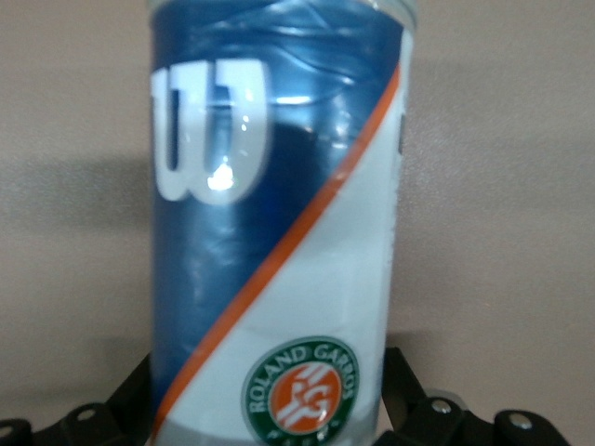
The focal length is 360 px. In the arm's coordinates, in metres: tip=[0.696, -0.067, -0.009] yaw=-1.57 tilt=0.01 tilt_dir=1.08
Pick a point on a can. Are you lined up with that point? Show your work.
Can: at (280, 95)
Spot straight below the gripper: (276, 355)
Error right in the picture ≈ 0.008 m
Error up in the picture ≈ 0.098 m
Picture right, in the arm's axes = (cos(yaw), sin(yaw)) = (cos(-1.57), sin(-1.57)) = (0.001, -1.000)
Picture up, in the arm's axes = (-sin(yaw), cos(yaw)) = (1.000, 0.001)
Move = error right × picture right + error up × picture up = 0.008 × (0.001, -1.000) + 0.098 × (1.000, 0.001) = (0.098, -0.008) m
New position = tip + move = (0.696, -0.067) + (0.098, -0.008) = (0.794, -0.075) m
Distance to move = √(0.098² + (-0.008)²) = 0.098 m
Lined up (within 0.02 m)? 0.098 ≥ 0.02, so no
